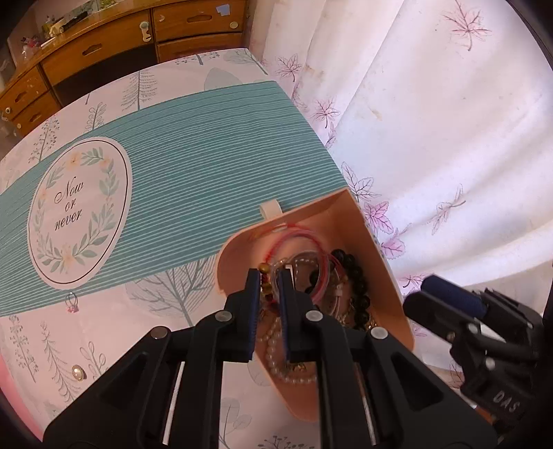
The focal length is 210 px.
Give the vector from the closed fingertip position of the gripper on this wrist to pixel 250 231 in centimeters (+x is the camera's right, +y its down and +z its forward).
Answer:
(-1.5, -2.5, 2.6)

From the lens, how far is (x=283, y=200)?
220 mm

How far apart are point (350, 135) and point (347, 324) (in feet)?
0.953

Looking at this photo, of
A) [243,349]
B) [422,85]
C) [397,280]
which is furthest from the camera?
[397,280]

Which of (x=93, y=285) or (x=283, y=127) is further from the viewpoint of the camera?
(x=283, y=127)

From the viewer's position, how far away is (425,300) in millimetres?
92

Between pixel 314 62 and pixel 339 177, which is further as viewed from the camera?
pixel 314 62

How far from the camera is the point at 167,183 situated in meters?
0.205

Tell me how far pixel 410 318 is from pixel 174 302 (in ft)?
0.613

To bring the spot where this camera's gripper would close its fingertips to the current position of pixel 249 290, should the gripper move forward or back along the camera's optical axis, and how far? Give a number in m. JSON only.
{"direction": "back", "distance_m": 0.033}

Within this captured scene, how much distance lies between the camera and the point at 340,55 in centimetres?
29.1

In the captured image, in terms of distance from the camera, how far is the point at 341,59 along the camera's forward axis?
0.977 ft

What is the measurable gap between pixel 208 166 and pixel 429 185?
319 mm

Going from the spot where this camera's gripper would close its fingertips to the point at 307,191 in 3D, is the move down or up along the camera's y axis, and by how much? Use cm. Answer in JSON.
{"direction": "up", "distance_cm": 6.4}

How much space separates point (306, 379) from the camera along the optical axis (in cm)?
15.5

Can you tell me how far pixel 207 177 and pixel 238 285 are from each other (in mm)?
115

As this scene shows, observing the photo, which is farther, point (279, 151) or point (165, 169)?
point (279, 151)

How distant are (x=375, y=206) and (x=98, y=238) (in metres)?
0.466

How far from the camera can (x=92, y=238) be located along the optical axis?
168 mm

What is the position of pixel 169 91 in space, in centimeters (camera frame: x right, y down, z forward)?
(-15.4, -19.4, 25.6)

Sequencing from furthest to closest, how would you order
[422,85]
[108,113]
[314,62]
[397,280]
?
[314,62]
[397,280]
[108,113]
[422,85]

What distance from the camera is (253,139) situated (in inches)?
9.55

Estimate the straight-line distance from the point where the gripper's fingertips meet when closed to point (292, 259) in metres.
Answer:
0.069

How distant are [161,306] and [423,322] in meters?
0.205

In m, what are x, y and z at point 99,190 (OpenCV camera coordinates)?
(-0.201, -0.032, 0.188)

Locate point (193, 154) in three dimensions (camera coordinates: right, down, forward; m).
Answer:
(-0.088, -0.071, 0.222)

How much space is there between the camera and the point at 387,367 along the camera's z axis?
44mm
